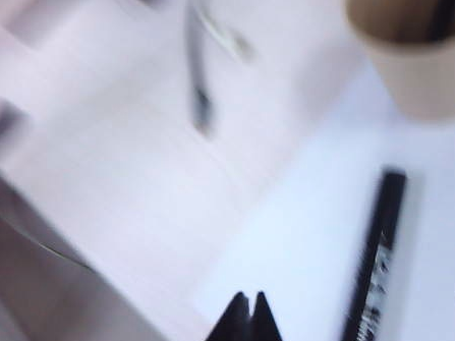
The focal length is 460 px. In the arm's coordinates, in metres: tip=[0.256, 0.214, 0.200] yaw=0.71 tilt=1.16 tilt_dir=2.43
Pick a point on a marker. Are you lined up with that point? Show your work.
Marker: at (375, 274)
Spot straight below the gripper: below the picture
Gap right in the picture ≈ -0.006 m
Gap up in the picture ≈ 0.047 m
Picture right, in the arm's axes = (cos(yaw), sin(yaw)) = (cos(0.71), sin(0.71)) = (0.758, 0.652)
Picture up, in the arm's axes = (-sin(yaw), cos(yaw)) = (-0.652, 0.758)
Move = gap right × picture right + gap up × picture up = -0.006 × (0.758, 0.652) + 0.047 × (-0.652, 0.758) = (-0.035, 0.032) m
Target = tip + move = (0.256, 0.214) + (-0.035, 0.032) = (0.221, 0.246) m
Distance to move = √((-0.035)² + 0.032²) = 0.047 m
Lined up (within 0.02 m)? 0.047 ≥ 0.02, so no
